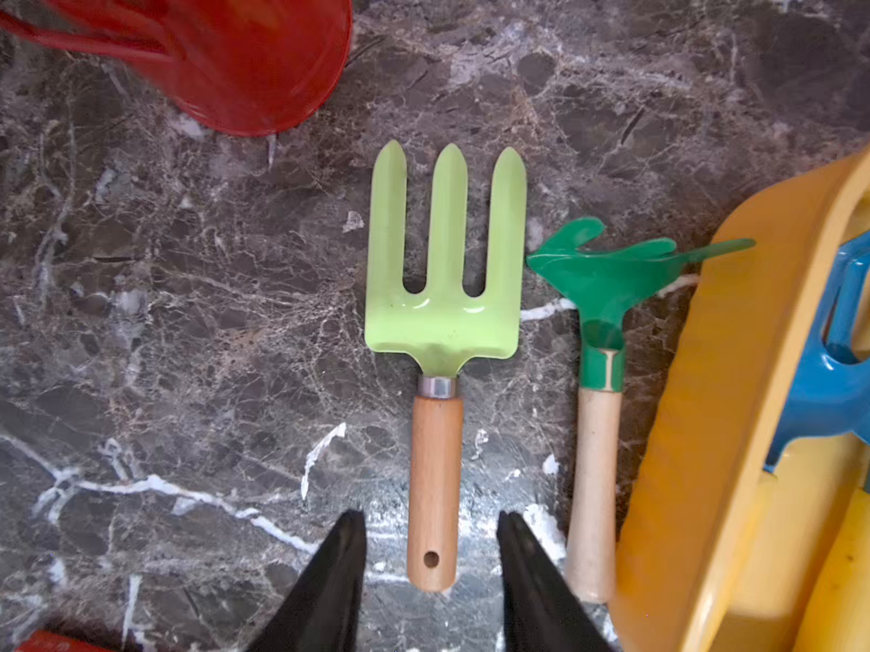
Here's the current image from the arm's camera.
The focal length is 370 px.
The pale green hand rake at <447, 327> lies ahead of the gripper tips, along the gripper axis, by 8.5 centimeters.
